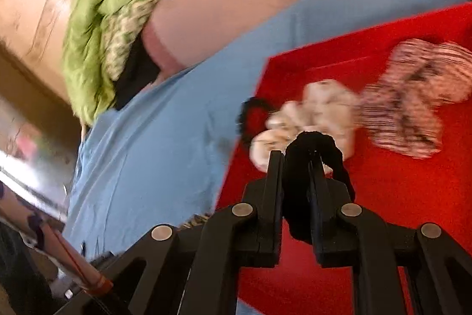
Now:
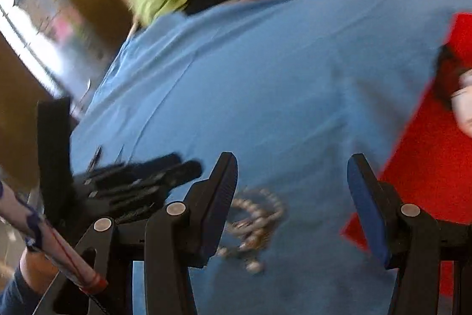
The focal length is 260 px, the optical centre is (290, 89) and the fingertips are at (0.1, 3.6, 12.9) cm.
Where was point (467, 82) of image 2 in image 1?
[268, 127]
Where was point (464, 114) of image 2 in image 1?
[256, 161]
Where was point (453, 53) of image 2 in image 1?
[264, 100]
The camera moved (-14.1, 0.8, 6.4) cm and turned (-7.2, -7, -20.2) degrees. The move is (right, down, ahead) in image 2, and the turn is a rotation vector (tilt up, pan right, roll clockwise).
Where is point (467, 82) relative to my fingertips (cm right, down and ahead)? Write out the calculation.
Match in image 1: (268, 127)
Lens distortion: too large to triangulate
Depth ~ 17.4 cm
Right of the camera ~ 14.2 cm
Down from the camera ~ -0.6 cm
Offset = (right, down, depth) - fingertips = (14.2, -0.6, 17.4) - (0.1, 3.6, 12.9) = (14.1, -4.2, 4.5) cm
Between the fingers? no
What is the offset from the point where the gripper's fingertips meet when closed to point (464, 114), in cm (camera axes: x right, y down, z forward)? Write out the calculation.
Match in image 1: (256, 161)
Lens distortion: too large to triangulate
Depth ~ 15.5 cm
Right of the camera ~ 12.4 cm
Down from the camera ~ 1.7 cm
Offset = (right, down, depth) - fingertips = (12.4, 1.7, 15.5) - (0.1, 3.6, 12.9) = (12.3, -1.9, 2.6) cm
Between the fingers? no
